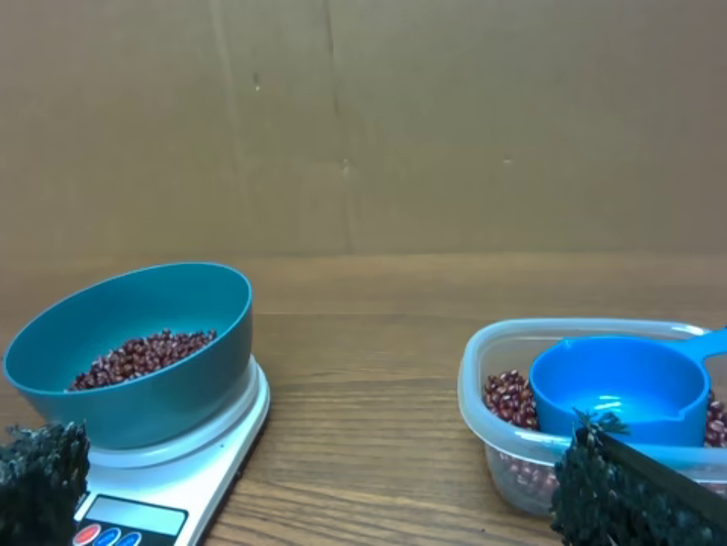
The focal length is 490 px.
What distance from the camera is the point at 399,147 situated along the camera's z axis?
0.592 m

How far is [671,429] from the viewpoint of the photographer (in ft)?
0.805

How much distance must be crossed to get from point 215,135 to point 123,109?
0.447 ft

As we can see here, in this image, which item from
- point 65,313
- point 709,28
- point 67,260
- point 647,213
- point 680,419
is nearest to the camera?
point 680,419

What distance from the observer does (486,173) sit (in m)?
0.586

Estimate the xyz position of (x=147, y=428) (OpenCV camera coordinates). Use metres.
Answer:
(-0.131, 0.094, 0.289)

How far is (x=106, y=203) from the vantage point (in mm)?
703

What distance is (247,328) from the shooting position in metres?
0.332

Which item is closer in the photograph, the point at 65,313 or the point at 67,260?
the point at 65,313

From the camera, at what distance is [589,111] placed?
0.538m

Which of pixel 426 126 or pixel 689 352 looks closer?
pixel 689 352

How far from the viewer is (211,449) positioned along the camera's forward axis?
1.058 feet

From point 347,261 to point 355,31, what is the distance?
0.893 feet

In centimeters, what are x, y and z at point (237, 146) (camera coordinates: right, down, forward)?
(-16.5, -16.4, 62.7)

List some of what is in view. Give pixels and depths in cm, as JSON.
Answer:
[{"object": "scoop", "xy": [621, 389], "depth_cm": 31.8}, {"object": "tub", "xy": [497, 396], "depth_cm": 32.0}]

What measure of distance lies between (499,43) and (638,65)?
0.139m

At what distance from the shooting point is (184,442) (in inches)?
12.28

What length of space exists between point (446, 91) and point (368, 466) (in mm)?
410
